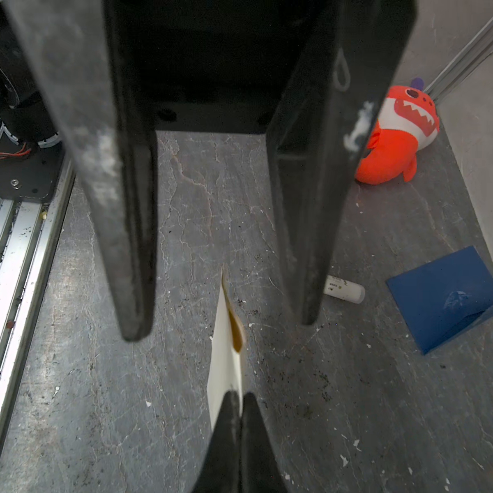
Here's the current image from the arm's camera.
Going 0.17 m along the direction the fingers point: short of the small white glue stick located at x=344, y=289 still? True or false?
True.

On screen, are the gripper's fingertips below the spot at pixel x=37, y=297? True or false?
True.

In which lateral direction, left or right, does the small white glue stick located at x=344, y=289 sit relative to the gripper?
Going by the photo, right.

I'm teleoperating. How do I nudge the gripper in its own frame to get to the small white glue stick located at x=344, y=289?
It's 0.144 m right, 0.131 m down and 0.250 m forward.

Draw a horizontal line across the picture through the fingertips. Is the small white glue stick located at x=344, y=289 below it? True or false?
False.

